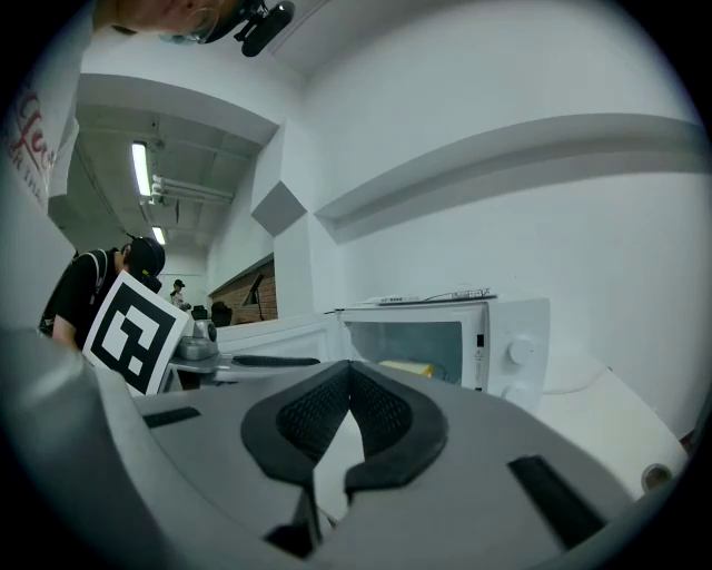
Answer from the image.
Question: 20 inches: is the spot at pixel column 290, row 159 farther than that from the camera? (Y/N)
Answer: Y

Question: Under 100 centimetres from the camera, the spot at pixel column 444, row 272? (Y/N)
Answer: Y

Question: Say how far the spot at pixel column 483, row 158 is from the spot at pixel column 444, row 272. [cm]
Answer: That's roughly 46.9 centimetres.

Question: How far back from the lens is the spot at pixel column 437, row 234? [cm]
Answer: Its depth is about 60.2 centimetres.

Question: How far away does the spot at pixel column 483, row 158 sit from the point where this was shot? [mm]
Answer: Depth: 455 millimetres.

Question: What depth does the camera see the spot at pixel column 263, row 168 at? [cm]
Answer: The camera is 87.5 centimetres from the spot at pixel column 263, row 168.

